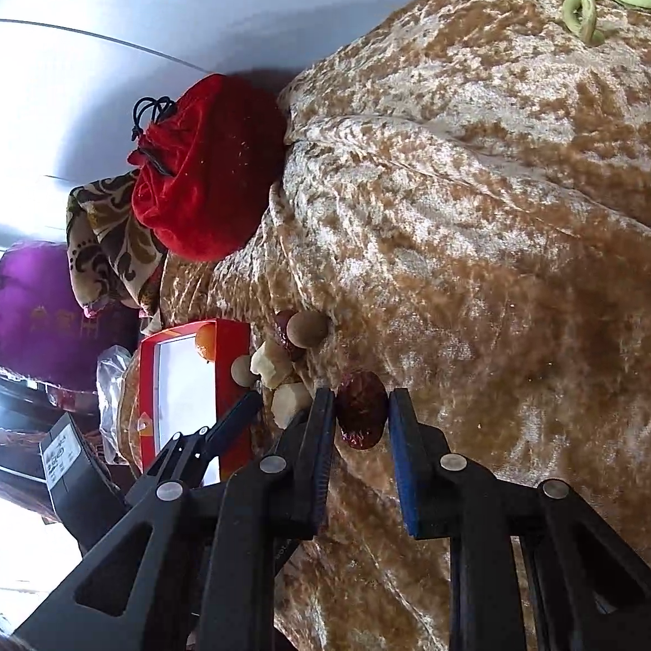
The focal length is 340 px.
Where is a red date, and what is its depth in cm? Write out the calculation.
Pixel: (361, 417)
Edge pixels: (361, 370), (361, 450)
Size in pixels = 450 - 370 = 80 px
Real size ≈ 2.9 cm
Distance from the camera = focal length * real size / size in pixels = 340 * 2.9 / 80 = 12.3 cm
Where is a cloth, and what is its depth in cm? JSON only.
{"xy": [545, 239], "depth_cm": 11.5}
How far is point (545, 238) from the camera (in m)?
0.115
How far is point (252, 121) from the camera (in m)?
0.221
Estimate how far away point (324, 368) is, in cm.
19.4
